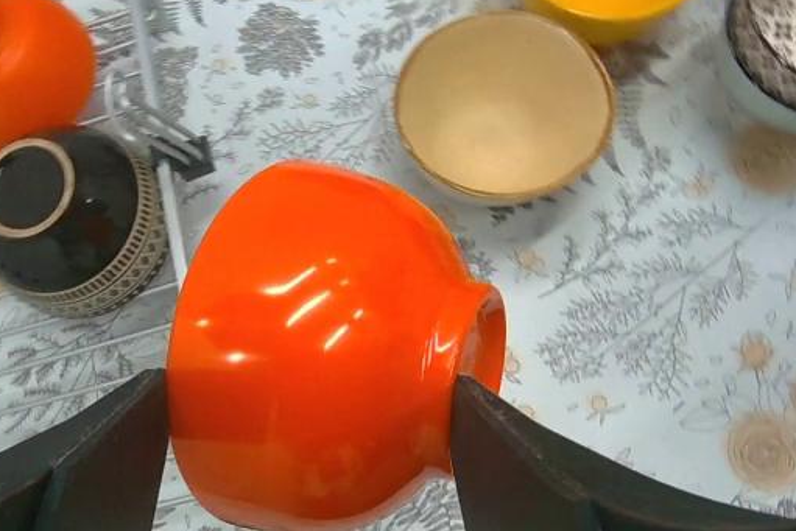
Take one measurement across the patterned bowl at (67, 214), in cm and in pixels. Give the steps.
Real span ~ 9.9 cm
Opposite edges: (53, 133), (84, 317)
Span in pixels = sqrt((84 - 53)**2 + (317 - 133)**2) = 187 px
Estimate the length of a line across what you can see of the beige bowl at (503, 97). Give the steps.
Real span ~ 11.0 cm
Opposite edges: (404, 140), (605, 73)
Span in pixels = sqrt((605 - 404)**2 + (140 - 73)**2) = 212 px
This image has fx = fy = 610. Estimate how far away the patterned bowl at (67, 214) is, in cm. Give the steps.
Depth = focal length * real span / span in pixels = 610 * 9.9 / 187 = 32.3 cm
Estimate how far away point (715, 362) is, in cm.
33.9
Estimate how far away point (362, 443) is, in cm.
13.7
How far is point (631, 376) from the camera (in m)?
0.344
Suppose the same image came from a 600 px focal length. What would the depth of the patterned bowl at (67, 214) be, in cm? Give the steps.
Depth = focal length * real span / span in pixels = 600 * 9.9 / 187 = 31.8 cm
